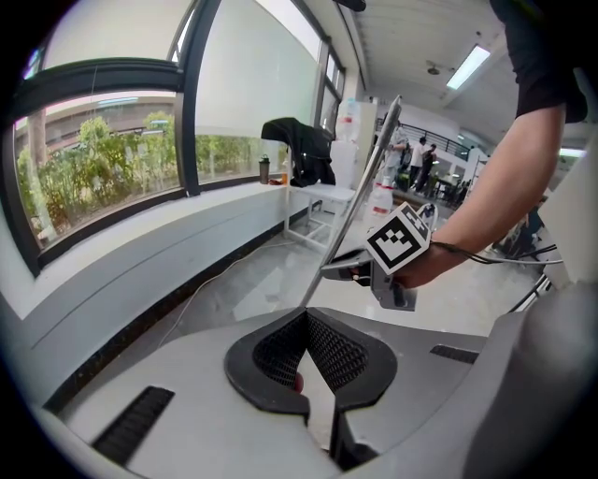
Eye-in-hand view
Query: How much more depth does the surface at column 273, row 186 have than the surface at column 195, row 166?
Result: 40.7cm
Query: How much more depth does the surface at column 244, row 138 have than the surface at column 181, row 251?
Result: 43.3cm
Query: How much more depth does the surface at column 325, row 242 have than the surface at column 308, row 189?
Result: 24.5cm
